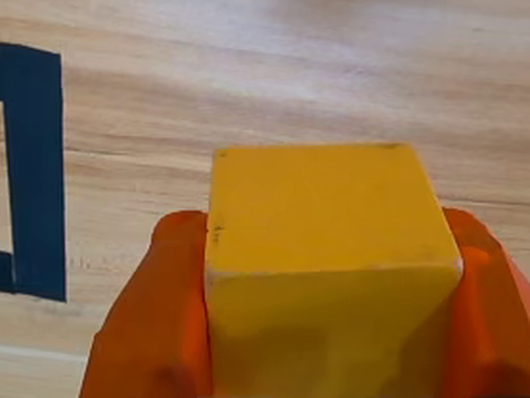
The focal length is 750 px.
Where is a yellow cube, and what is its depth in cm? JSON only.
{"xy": [333, 270], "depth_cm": 11.5}
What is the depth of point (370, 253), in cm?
11.7
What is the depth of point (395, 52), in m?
0.23
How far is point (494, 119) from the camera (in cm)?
24.5
